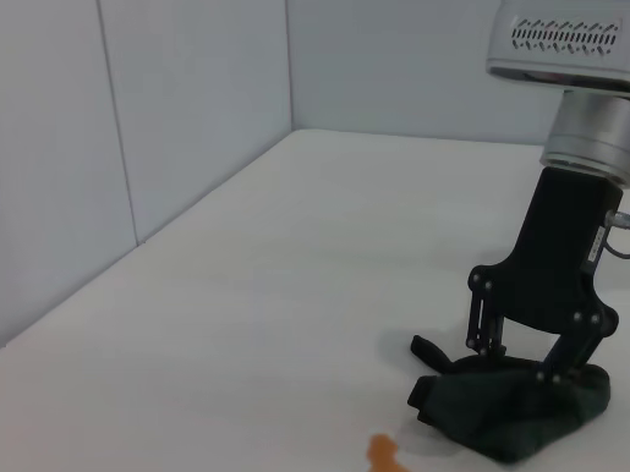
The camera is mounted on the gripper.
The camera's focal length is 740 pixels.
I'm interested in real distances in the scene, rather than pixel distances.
The segment joining the spot at pixel (74,73) and the spot at pixel (33,86) has a length of 4.7 cm.
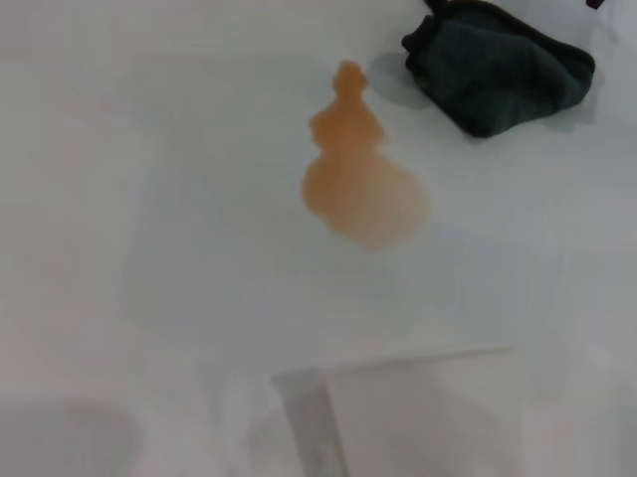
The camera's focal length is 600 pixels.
The segment joining the spot at pixel (499,207) and the spot at pixel (456,333) has a length of 8.0 cm.
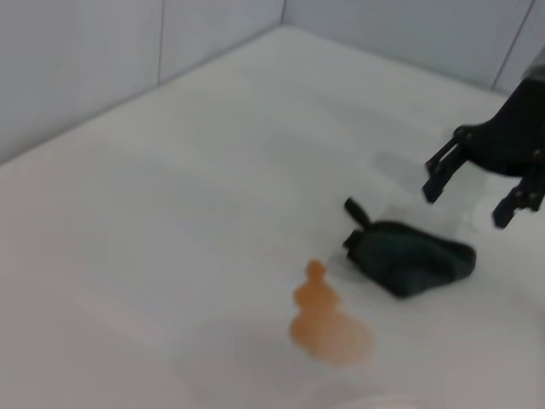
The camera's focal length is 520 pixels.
The segment joining the spot at pixel (435,79) and the spot at pixel (192,325) has a length of 68.2 cm.
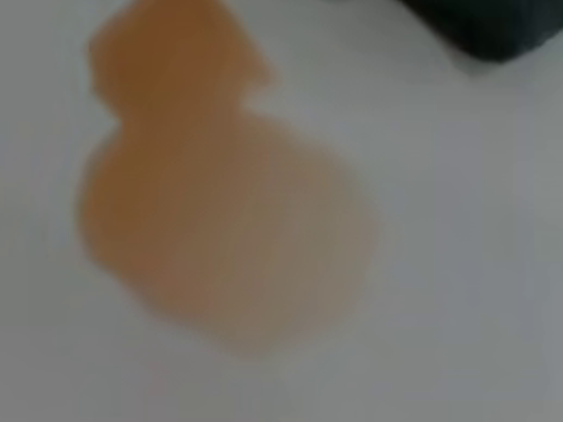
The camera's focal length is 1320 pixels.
The segment joining the spot at pixel (16,216) and the spot at pixel (361,218) has a length of 7.6 cm.
